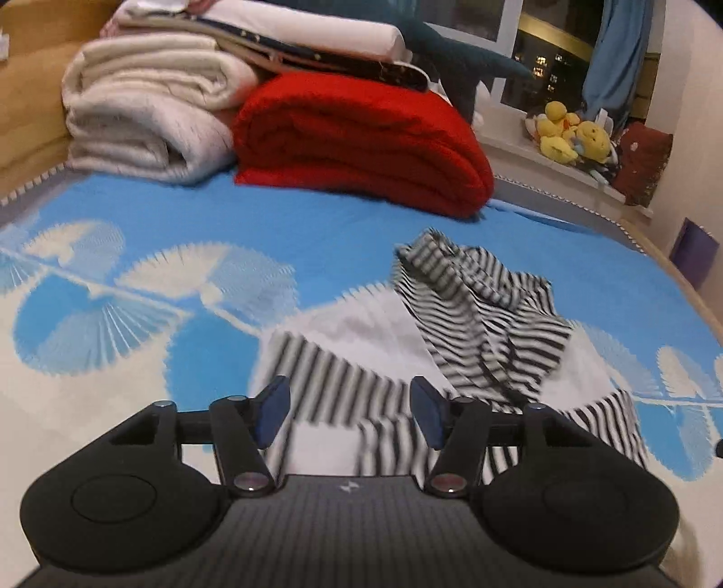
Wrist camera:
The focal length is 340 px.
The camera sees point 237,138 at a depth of 61 centimetres.
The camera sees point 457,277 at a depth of 44 centimetres.
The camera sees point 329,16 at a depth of 56 centimetres.
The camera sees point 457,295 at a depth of 44 centimetres.
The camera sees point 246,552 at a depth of 4 centimetres.
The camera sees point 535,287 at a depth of 46 centimetres.
